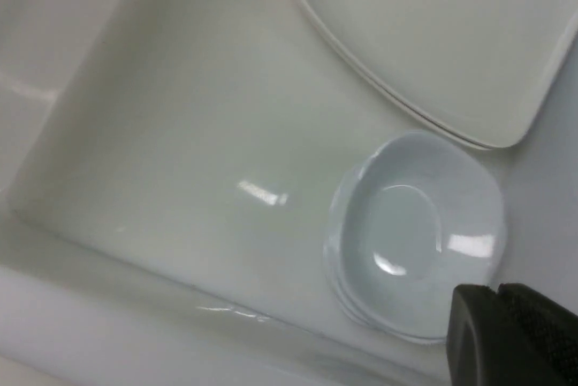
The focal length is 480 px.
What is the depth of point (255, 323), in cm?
33.2
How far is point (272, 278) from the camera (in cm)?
34.4
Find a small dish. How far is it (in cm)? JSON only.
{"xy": [417, 236], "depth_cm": 36.1}
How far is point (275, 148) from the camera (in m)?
0.356
